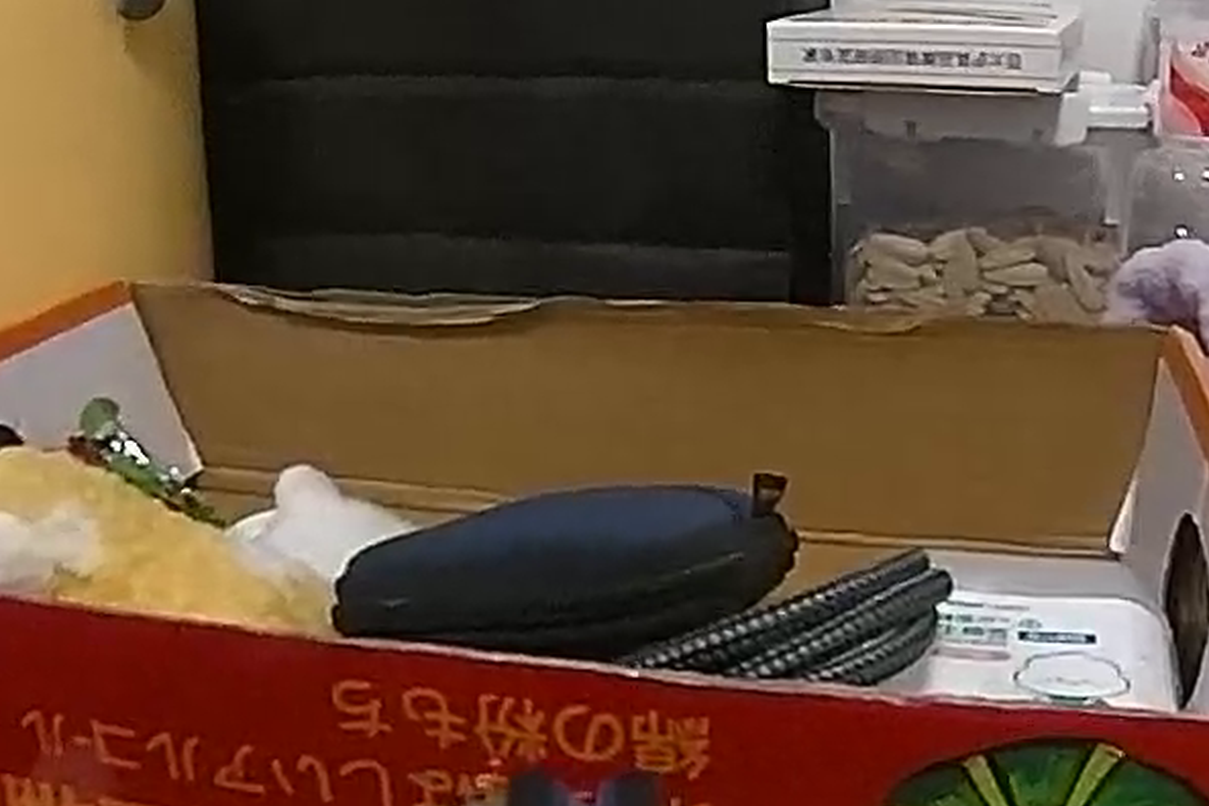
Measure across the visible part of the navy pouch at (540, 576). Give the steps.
Actual span ≈ 8.0 cm
Opposite edges: (337, 590), (794, 559)
Span in the image = √((794 - 337)² + (590 - 559)²) = 458 px
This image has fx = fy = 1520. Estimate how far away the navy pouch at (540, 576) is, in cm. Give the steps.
Depth = focal length · actual span / span in the image = 1520 · 8.0 / 458 = 26.6 cm
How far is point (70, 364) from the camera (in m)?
0.437
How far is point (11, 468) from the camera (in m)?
0.268
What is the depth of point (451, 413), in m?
0.457
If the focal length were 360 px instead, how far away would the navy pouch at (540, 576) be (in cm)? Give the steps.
Depth = focal length · actual span / span in the image = 360 · 8.0 / 458 = 6.3 cm
